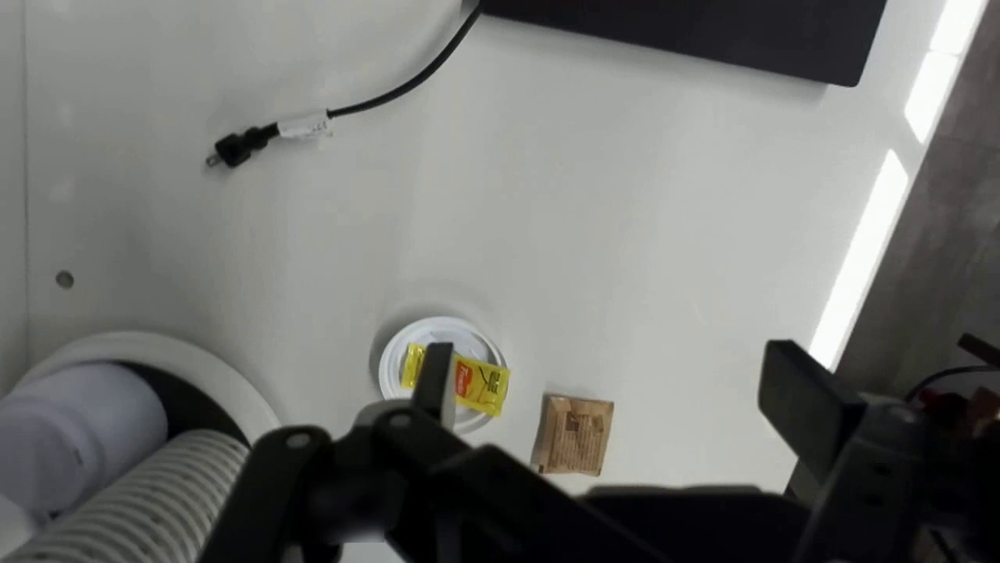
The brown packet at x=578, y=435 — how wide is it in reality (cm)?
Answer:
5.1 cm
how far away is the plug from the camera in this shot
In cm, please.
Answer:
37.8 cm
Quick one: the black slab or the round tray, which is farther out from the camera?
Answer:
the round tray
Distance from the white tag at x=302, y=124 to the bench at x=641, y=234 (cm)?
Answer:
23.4 cm
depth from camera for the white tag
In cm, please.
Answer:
37.6 cm
